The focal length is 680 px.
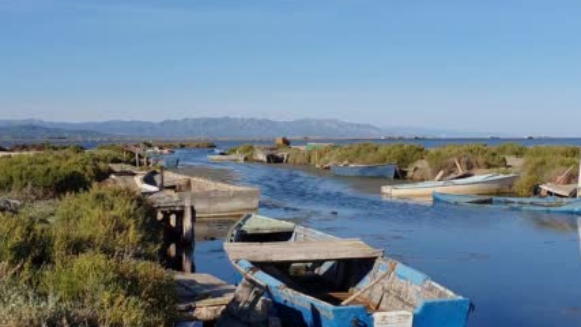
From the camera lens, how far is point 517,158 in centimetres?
5121

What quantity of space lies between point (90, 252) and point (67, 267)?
88cm

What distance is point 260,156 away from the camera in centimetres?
7100

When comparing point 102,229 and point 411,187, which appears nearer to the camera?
point 102,229

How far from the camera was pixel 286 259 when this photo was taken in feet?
37.9

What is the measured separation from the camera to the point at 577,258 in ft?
57.4

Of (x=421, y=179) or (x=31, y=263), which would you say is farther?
(x=421, y=179)

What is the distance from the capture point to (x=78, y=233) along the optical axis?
10731mm

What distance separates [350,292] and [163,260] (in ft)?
14.8

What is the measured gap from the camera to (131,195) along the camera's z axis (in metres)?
16.6

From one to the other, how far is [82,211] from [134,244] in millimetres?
3055

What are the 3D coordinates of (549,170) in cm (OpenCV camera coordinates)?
(1345, 38, 3556)

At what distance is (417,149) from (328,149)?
45.9 feet

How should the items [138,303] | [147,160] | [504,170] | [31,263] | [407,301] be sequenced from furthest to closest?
1. [147,160]
2. [504,170]
3. [407,301]
4. [31,263]
5. [138,303]

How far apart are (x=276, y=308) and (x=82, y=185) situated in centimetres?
1568

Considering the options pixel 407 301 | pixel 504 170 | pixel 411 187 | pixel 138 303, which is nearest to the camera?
pixel 138 303

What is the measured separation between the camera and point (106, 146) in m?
75.7

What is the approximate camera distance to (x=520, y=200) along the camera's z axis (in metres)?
27.9

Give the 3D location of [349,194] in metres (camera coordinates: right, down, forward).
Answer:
(3.00, 1.57, 34.89)

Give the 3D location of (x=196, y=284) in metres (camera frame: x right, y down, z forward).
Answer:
(-1.50, 1.92, 10.78)

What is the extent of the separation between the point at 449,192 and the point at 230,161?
4128cm

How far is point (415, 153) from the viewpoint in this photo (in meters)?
52.9

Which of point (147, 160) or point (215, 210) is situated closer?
point (215, 210)
